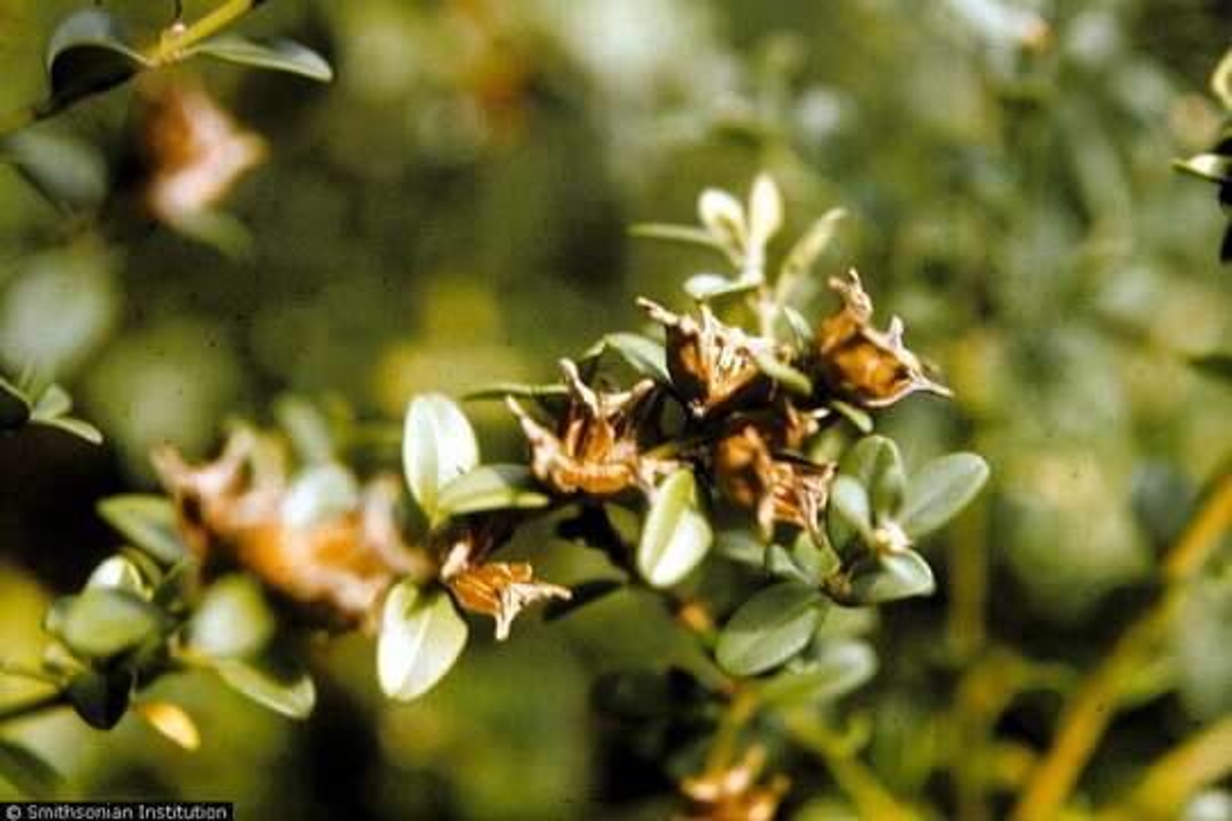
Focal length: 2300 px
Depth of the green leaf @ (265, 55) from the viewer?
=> approximately 22.4 cm
